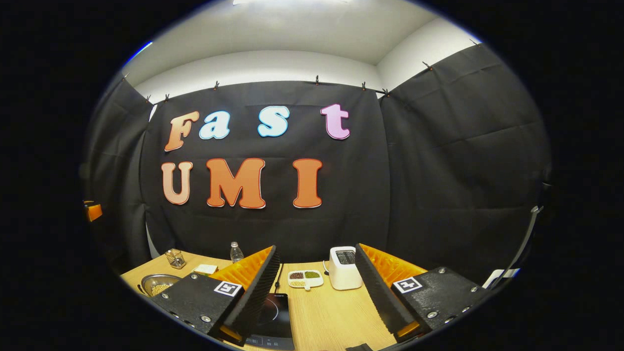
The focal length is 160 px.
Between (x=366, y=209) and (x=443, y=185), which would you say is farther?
(x=366, y=209)

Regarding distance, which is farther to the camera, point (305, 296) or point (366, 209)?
point (366, 209)

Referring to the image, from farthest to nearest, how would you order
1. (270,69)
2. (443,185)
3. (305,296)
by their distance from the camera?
(270,69), (443,185), (305,296)

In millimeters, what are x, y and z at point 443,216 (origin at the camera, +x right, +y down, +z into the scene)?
(641, 223, 550)

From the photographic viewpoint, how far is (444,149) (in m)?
0.577

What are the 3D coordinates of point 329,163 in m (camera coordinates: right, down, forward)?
(0.100, -0.080, 0.915)

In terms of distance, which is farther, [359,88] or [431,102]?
[359,88]

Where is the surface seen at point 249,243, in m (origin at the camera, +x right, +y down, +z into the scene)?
(-0.357, 0.439, 0.787)

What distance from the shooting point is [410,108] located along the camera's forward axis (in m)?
0.792

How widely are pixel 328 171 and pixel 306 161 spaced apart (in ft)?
0.468

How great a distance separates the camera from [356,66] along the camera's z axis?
5.235 feet

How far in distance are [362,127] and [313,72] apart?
1.068 metres

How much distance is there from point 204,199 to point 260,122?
622mm

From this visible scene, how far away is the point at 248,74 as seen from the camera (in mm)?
1224

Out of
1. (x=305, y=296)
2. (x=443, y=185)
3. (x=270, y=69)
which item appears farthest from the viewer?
(x=270, y=69)

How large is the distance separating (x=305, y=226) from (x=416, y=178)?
2.323 feet

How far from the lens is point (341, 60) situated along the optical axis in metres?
1.544

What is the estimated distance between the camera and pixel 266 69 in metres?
1.273

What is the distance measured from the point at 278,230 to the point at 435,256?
0.884 m

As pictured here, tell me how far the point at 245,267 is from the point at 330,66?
2.085m

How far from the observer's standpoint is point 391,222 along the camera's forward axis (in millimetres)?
908

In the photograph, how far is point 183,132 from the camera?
0.785 m

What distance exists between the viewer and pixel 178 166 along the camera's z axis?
0.755 meters
